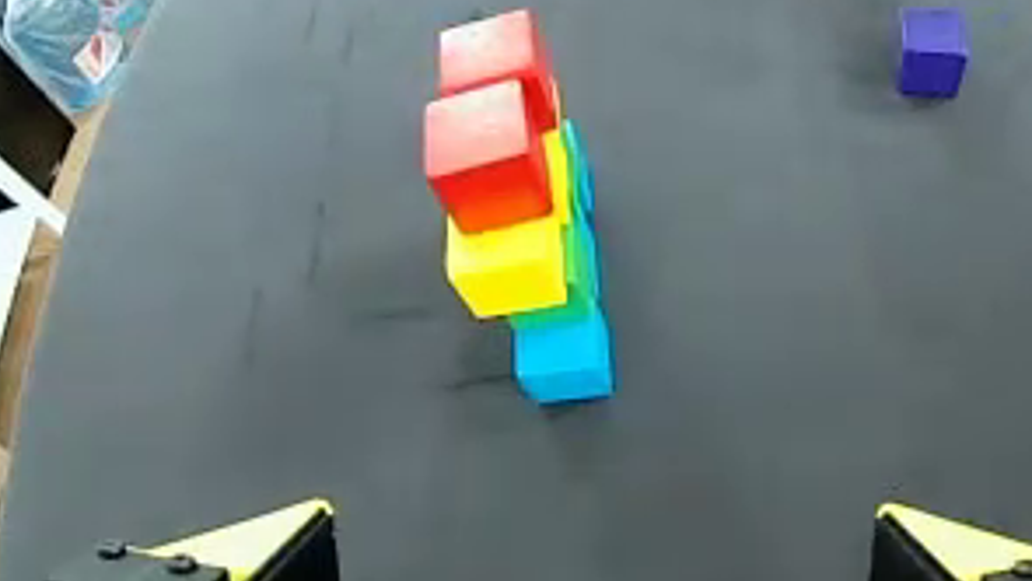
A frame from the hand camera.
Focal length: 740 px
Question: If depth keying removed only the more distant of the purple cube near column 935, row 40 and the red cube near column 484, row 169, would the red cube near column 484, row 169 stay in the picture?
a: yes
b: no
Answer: a

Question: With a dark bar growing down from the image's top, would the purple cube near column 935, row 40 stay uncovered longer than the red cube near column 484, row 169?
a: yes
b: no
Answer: b

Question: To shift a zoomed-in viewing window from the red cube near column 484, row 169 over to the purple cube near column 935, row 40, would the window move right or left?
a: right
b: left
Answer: a

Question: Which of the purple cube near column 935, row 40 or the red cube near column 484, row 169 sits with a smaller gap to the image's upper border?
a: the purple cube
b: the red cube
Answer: a

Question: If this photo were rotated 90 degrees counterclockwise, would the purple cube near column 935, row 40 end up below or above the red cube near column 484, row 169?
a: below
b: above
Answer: b

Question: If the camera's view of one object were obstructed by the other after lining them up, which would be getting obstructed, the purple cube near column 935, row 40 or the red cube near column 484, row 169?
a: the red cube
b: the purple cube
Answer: b

